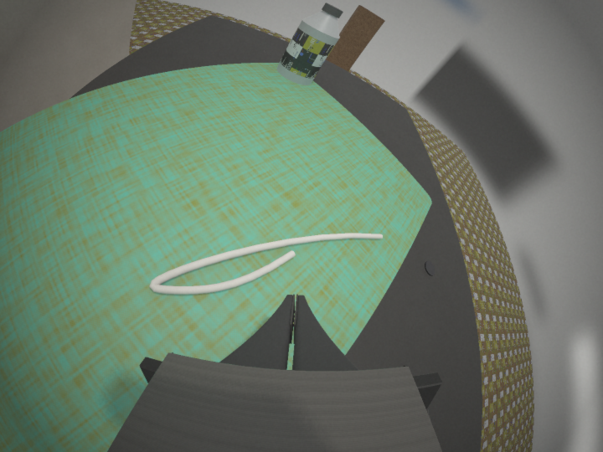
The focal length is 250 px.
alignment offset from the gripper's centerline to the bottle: 1.0cm right; 25.2cm up
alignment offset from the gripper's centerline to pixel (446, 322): 16.9cm right; 9.5cm down
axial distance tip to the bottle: 24.0cm
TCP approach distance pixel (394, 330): 5.5cm
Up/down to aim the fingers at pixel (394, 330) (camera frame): down
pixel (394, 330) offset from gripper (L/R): 8.6cm right
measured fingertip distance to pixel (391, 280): 13.3cm
